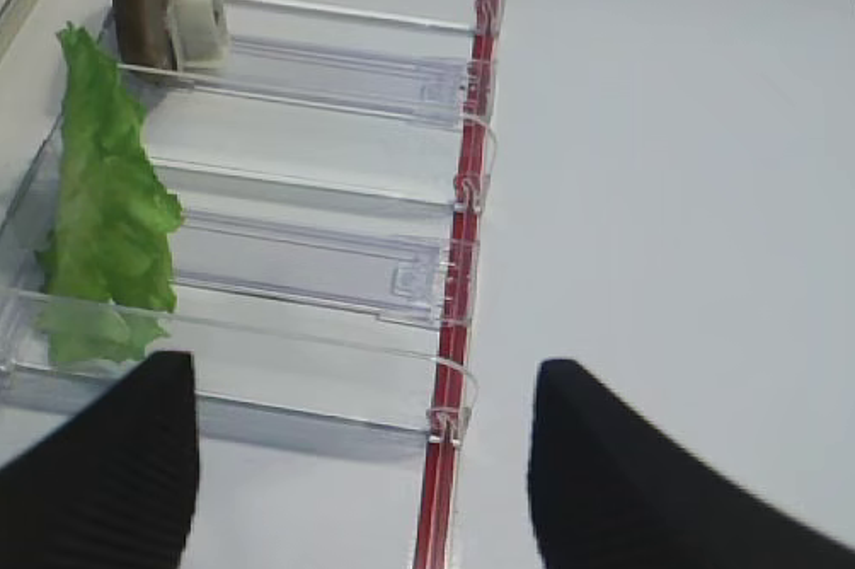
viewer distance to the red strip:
0.294 metres
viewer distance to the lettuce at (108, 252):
0.273 metres
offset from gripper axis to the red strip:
right: 0.025 metres, down: 0.117 metres
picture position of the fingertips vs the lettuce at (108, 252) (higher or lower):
lower
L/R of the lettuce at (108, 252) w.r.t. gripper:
left
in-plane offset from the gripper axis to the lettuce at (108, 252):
left: 0.087 metres, down: 0.040 metres
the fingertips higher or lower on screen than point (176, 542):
higher
